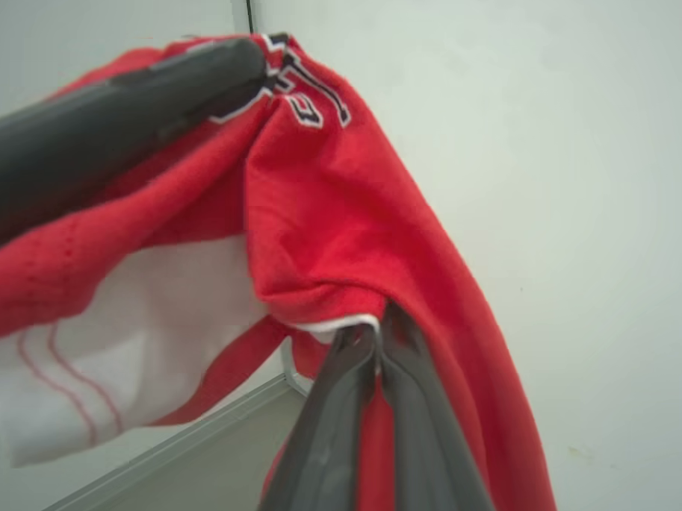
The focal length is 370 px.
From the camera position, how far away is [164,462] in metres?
0.689

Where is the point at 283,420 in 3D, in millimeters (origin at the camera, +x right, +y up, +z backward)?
(-128, -365, -794)

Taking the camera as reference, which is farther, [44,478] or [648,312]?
[44,478]

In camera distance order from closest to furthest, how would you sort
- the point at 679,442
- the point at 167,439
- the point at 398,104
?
the point at 679,442 < the point at 398,104 < the point at 167,439

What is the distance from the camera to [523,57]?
0.378 meters

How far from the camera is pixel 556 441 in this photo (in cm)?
44.5

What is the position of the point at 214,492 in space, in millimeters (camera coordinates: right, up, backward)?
(-236, -438, -660)

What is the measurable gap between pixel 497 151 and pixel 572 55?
0.119 metres

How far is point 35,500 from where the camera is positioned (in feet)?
1.830

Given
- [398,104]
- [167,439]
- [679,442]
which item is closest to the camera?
[679,442]

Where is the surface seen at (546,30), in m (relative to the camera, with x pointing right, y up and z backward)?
(0.205, 0.228, -0.353)

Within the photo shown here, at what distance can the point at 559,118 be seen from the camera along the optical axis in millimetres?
363

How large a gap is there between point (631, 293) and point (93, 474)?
83.3 centimetres

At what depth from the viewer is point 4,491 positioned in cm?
53.2

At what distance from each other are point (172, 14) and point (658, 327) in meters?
0.772

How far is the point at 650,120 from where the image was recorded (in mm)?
300

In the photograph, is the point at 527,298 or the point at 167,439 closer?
the point at 527,298

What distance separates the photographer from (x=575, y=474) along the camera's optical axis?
0.431 metres

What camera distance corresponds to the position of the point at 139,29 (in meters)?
0.575

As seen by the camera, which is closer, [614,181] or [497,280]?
[614,181]

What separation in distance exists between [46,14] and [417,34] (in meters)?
0.467

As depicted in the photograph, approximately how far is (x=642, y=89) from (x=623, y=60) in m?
0.032

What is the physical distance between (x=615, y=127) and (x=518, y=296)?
8.60 inches
